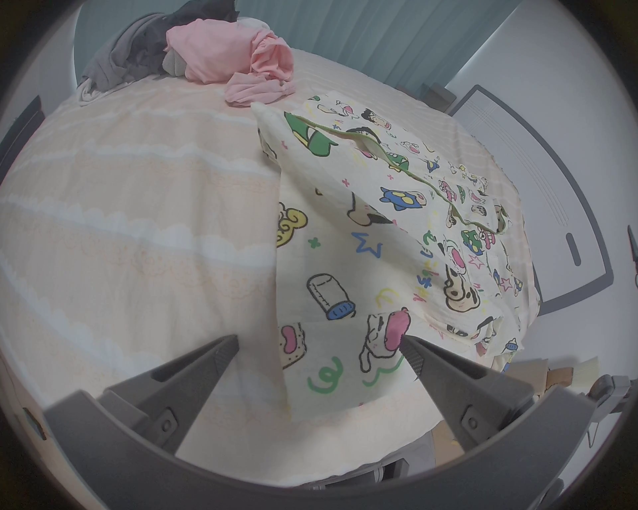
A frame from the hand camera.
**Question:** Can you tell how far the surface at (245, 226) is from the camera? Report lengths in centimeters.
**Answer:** I'd say 10.2 cm.

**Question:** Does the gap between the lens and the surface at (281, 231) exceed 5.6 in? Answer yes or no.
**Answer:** no

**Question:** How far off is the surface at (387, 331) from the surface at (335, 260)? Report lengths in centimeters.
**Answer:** ~5.6 cm

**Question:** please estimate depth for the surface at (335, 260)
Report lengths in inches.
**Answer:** 4.3 in or so.

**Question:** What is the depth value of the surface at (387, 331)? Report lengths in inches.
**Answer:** 3.9 in from the camera.

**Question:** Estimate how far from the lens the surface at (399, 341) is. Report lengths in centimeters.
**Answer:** About 9.7 cm.

